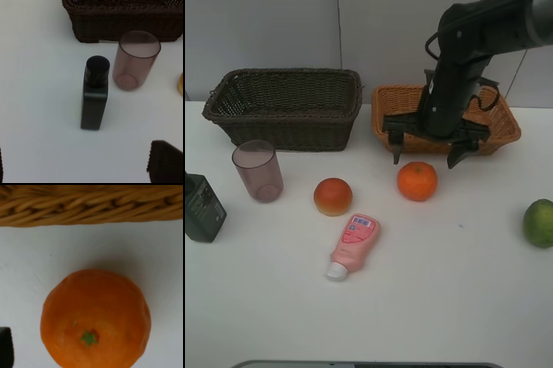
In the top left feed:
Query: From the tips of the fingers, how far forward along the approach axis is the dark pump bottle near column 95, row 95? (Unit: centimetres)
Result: Close to 18.4 cm.
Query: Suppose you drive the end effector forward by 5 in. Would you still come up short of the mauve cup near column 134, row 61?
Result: yep
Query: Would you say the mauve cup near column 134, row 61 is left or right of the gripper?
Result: Right, that's it.
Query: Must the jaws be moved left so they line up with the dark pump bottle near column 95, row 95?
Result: nope
